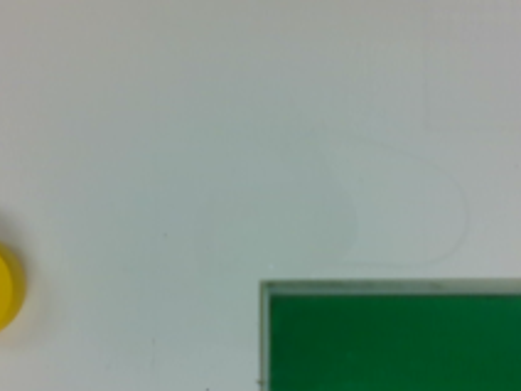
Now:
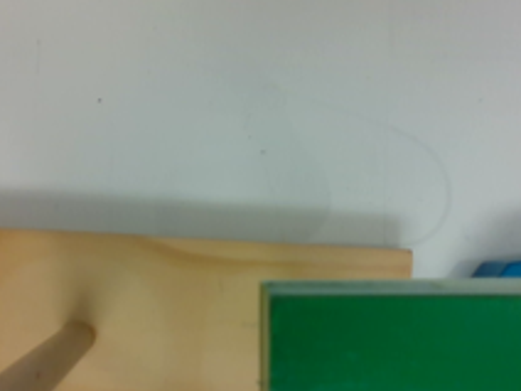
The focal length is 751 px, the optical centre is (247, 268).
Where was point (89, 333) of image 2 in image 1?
out of view
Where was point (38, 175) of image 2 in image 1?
out of view
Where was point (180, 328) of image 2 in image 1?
out of view
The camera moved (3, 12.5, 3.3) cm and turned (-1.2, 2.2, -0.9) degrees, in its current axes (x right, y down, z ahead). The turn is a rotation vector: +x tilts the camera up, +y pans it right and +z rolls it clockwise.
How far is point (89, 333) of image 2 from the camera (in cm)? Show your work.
Match in image 1: out of view, so can't triangulate
Depth by eye ≈ 30.3 cm
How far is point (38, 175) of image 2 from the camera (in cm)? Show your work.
Match in image 1: out of view, so can't triangulate
Depth by eye ≈ 32.9 cm
